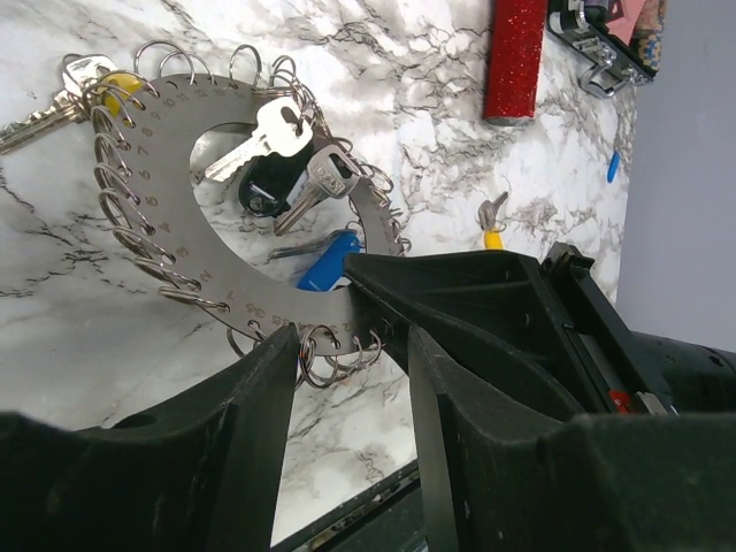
What's the range from the camera to the loose yellow-headed key @ x=493, y=235? -> 415 millimeters or so.
How far is point x=237, y=455 from where the picture was taken? -> Approximately 75 millimeters.
Guess how far the blue-headed key @ x=331, y=260 is from the lens. -> It's roughly 252 millimeters from the lens.
Of the silver key @ x=262, y=129 and point x=554, y=411, which lies nearer to the camera? -> Should be point x=554, y=411.
